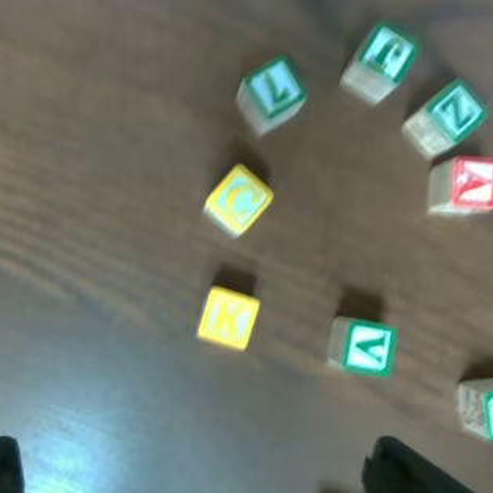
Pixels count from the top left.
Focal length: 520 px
Question: If a tool must reach the yellow cube at 229,307 from the side not facing the block at 451,116, is that left or right, from the camera's view?
A. left
B. right
Answer: A

Question: Turn the picture a full 360 degrees. Is the yellow cube at 229,307 now to the right or left of the block at 451,116?
A. left
B. right
Answer: A

